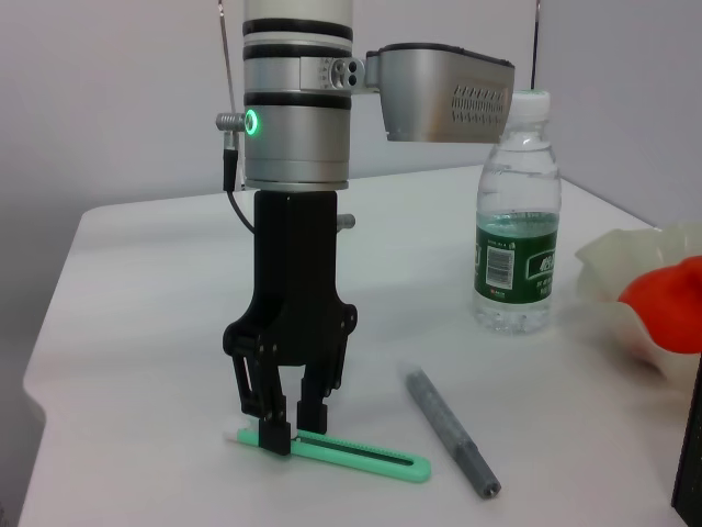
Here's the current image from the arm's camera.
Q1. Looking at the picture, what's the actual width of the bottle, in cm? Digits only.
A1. 6

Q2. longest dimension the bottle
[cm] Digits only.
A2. 18

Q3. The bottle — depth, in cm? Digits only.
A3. 48

